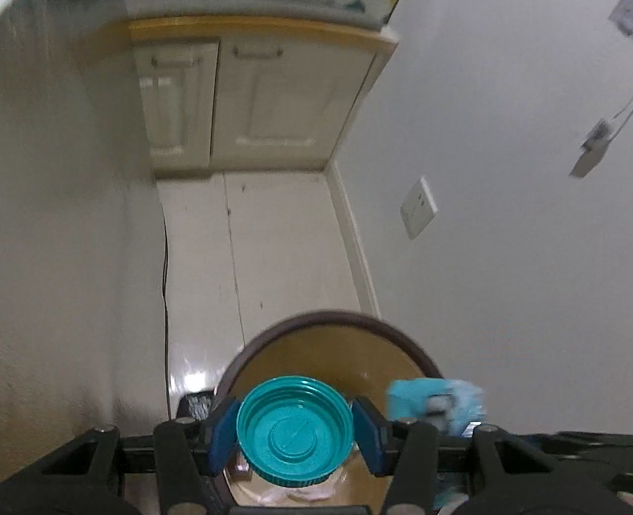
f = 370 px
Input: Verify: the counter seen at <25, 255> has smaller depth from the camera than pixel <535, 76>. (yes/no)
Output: yes
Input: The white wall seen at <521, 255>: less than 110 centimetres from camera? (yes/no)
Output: yes
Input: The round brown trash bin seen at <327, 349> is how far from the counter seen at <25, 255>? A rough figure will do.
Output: approx. 31 centimetres
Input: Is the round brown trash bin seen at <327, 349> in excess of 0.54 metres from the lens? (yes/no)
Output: no
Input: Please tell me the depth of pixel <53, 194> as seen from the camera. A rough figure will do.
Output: approx. 25 centimetres
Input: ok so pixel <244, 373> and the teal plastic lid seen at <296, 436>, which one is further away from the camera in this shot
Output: pixel <244, 373>
